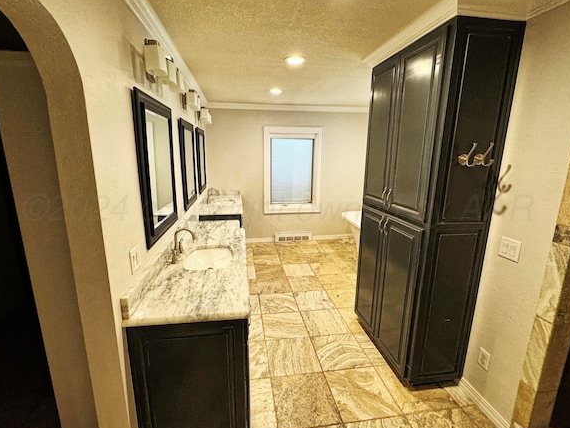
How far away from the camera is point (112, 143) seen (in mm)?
1113

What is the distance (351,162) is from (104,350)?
4.52m

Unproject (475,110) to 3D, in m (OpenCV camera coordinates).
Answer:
(1.04, -0.57, 1.48)

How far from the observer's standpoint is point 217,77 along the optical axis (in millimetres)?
2780

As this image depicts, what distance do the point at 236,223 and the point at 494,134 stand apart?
2.27m

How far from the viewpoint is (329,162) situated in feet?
15.8

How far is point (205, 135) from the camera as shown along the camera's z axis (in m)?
4.27

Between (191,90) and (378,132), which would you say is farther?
(191,90)

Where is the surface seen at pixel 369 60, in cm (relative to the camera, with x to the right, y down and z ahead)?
(69, -126, 218)

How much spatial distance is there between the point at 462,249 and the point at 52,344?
7.64 ft

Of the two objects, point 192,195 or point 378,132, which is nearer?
point 378,132

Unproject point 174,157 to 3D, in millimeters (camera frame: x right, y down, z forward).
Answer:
(-903, -462, 2140)

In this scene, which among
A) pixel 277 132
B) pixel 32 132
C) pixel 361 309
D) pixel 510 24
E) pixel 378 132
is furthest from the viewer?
pixel 277 132

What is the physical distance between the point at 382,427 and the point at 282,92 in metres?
3.51

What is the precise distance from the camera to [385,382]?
194cm

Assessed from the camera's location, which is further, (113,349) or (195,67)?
(195,67)

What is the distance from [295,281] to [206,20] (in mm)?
2813

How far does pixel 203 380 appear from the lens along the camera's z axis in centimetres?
130

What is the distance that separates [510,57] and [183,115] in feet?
8.03

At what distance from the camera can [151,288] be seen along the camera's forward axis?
147 centimetres

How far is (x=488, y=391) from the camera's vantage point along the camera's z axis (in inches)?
66.9

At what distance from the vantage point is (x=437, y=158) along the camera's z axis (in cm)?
152

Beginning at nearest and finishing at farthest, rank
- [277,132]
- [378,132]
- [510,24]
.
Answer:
[510,24] < [378,132] < [277,132]
